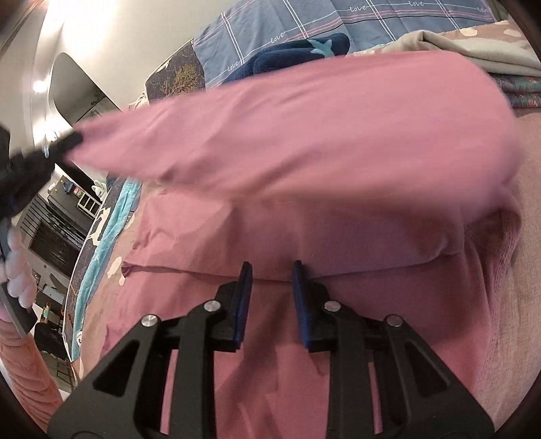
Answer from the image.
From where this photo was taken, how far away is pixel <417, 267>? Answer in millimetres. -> 78 mm.
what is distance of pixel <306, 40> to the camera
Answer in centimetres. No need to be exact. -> 21 cm.
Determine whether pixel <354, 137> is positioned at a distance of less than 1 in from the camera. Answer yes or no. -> No.
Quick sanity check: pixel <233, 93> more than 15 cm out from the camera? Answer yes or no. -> No.
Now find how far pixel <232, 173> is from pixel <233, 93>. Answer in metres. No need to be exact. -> 0.07 m.
